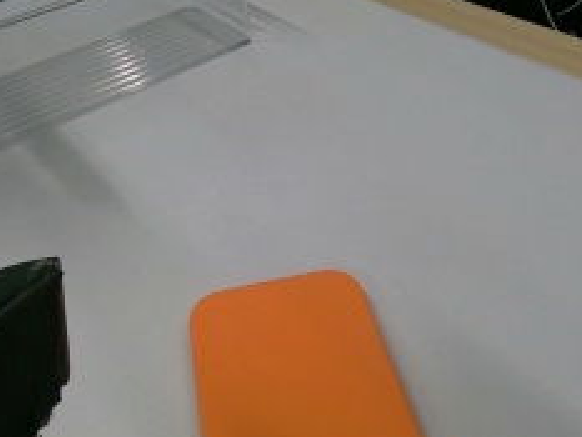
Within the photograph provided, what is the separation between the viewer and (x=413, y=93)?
0.364m

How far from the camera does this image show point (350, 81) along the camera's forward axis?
0.379m

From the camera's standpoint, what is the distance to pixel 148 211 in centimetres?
29.4

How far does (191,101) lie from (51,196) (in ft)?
0.382

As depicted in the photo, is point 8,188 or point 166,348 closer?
point 166,348

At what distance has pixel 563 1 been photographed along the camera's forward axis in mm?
1421

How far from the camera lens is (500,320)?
230 millimetres

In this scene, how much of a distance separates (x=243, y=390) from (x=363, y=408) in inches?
1.75

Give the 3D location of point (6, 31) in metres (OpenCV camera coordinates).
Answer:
(-0.178, -0.117, 0.336)

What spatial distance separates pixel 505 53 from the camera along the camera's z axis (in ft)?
1.297

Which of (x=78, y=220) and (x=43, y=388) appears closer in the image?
(x=43, y=388)

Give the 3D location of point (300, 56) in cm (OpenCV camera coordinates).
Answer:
(0.7, -12.1, 40.9)

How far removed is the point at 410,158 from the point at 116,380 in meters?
0.197

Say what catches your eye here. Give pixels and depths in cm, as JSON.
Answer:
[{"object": "case", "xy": [305, 410], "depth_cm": 19.4}]

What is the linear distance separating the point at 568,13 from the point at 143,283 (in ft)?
5.003

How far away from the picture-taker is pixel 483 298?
0.240 meters

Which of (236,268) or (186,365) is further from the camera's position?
(236,268)

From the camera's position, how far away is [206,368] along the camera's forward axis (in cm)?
20.9
